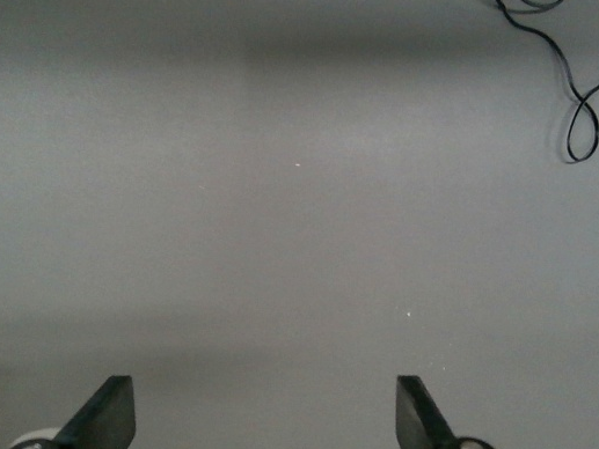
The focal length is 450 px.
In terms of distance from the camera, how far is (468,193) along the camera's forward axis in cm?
55.4

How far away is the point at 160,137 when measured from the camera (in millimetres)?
532

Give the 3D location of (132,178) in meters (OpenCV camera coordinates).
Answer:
(-0.202, -0.055, 0.535)

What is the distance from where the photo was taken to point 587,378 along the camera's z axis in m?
0.582

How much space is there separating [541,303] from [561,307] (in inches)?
1.03

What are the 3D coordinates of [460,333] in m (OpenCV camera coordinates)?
(0.203, 0.139, 0.570)

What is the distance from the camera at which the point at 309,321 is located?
0.560m

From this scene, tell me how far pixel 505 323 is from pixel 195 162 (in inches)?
17.18

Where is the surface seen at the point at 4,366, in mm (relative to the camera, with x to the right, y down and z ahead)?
(-375, 180, 548)

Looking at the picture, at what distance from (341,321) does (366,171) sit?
0.615 feet

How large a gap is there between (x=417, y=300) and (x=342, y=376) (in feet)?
0.446

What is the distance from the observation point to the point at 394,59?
1.759ft

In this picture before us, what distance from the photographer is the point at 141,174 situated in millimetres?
535

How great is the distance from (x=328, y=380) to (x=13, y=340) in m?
0.401

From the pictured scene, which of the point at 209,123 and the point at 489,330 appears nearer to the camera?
the point at 209,123

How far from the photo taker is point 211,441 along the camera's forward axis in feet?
1.866

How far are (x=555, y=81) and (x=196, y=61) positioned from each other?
429 millimetres

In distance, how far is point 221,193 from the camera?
1.774 feet

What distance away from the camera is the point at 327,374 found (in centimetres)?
56.7
